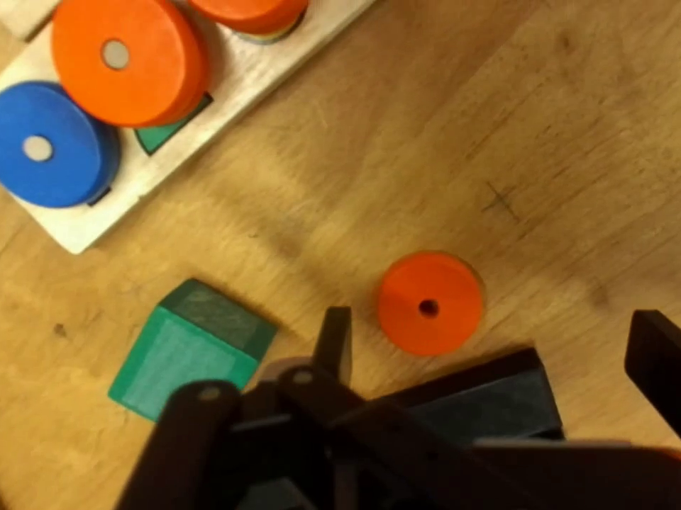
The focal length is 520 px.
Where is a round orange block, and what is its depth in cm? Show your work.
Pixel: (430, 283)
Endpoints: (376, 303), (483, 303)
Size in pixels = 483 - 376 = 107 px
Physical size: about 3.5 cm
Distance = focal length * physical size / size in pixels = 520 * 3.5 / 107 = 17.0 cm
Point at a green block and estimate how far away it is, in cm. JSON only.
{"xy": [186, 355], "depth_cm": 16.0}
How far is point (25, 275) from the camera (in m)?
0.185
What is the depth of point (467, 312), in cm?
17.0
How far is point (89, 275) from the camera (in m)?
0.184
